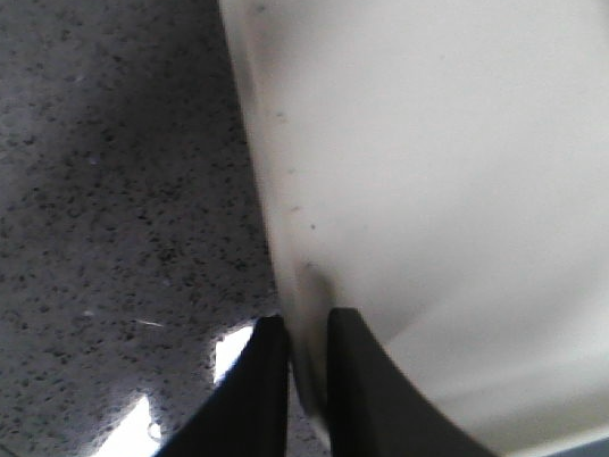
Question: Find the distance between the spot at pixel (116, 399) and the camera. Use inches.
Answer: It's 8 in away.

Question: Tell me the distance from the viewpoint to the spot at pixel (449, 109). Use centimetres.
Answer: 14 cm from the camera.

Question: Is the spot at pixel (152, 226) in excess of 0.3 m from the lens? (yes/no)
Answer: No.

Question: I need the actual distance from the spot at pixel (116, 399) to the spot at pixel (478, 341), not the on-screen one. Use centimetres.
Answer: They're about 12 cm apart.

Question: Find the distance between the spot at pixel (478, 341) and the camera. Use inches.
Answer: It's about 6 in away.

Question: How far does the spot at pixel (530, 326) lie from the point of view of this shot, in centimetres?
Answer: It's 14 cm away.

